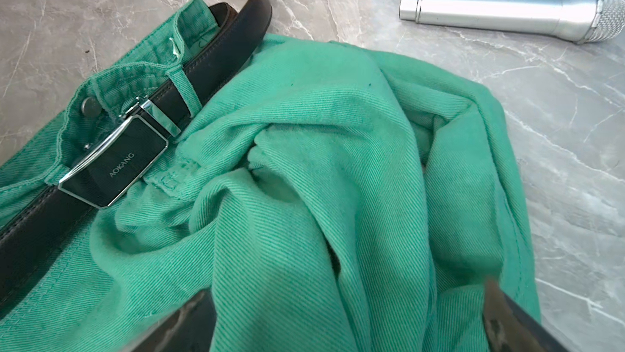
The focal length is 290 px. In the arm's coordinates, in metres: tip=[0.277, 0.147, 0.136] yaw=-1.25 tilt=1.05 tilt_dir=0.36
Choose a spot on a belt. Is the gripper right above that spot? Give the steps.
Belt: at (17, 252)
Where the gripper would land: (356, 314)
Offset right in the image ≈ -0.230 m
Offset up in the image ≈ 0.035 m
Image right, in the arm's axes = (cos(yaw), sin(yaw)) = (cos(-1.25), sin(-1.25)) = (0.315, -0.949)
Image up, in the arm's axes = (-sin(yaw), cos(yaw)) = (0.949, 0.315)
Move = offset right × image right + offset up × image up = -0.230 × (0.315, -0.949) + 0.035 × (0.949, 0.315) = (-0.039, 0.229) m
New position = tip + move = (0.277, 0.147) + (-0.039, 0.229) = (0.238, 0.376) m
Length of the move = √((-0.039)² + 0.229²) = 0.232 m
Lined up (within 0.02 m)? 0.232 ≥ 0.02, so no
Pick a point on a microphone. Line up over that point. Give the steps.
Microphone: at (587, 17)
Where the gripper would land: (356, 314)
Offset right in the image ≈ 0.241 m
Offset up in the image ≈ 0.257 m
Image right, in the arm's axes = (cos(yaw), sin(yaw)) = (cos(-1.25), sin(-1.25)) = (0.315, -0.949)
Image up, in the arm's axes = (-sin(yaw), cos(yaw)) = (0.949, 0.315)
Move = offset right × image right + offset up × image up = 0.241 × (0.315, -0.949) + 0.257 × (0.949, 0.315) = (0.320, -0.148) m
New position = tip + move = (0.277, 0.147) + (0.320, -0.148) = (0.597, -0.001) m
Length of the move = √(0.320² + (-0.148)²) = 0.353 m
Lined up to begin with (within 0.02 m)? 0.353 ≥ 0.02, so no
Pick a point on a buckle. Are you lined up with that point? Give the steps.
Buckle: at (102, 176)
Where the gripper would land: (356, 314)
Offset right in the image ≈ -0.184 m
Offset up in the image ≈ 0.081 m
Image right, in the arm's axes = (cos(yaw), sin(yaw)) = (cos(-1.25), sin(-1.25)) = (0.315, -0.949)
Image up, in the arm's axes = (-sin(yaw), cos(yaw)) = (0.949, 0.315)
Move = offset right × image right + offset up × image up = -0.184 × (0.315, -0.949) + 0.081 × (0.949, 0.315) = (0.019, 0.200) m
New position = tip + move = (0.277, 0.147) + (0.019, 0.200) = (0.296, 0.347) m
Length of the move = √(0.019² + 0.200²) = 0.201 m
Lined up (within 0.02 m)? 0.201 ≥ 0.02, so no
